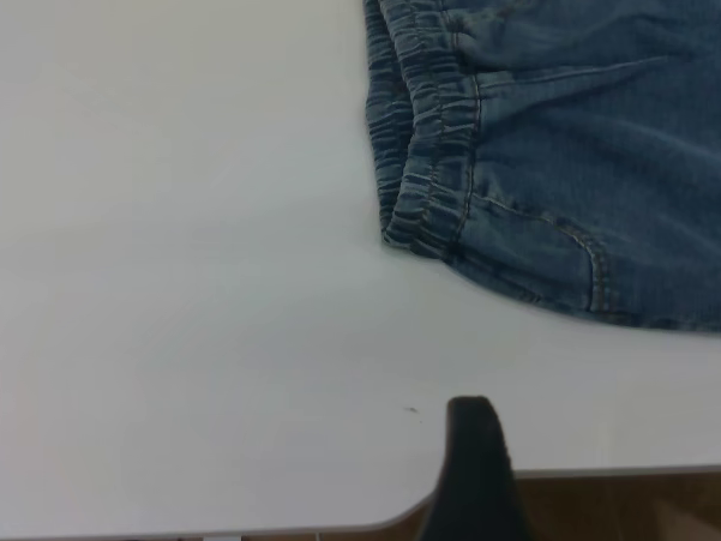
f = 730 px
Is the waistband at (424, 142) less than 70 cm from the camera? yes
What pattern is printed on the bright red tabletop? The tabletop is not red or patterned; it is plain white.
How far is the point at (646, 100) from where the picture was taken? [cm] 43.2
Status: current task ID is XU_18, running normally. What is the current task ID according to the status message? XU_18
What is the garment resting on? A white table
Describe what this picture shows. A blue denim garment with an elastic waistband lies on a white table, with a dark gripper part visible at the bottom edge.
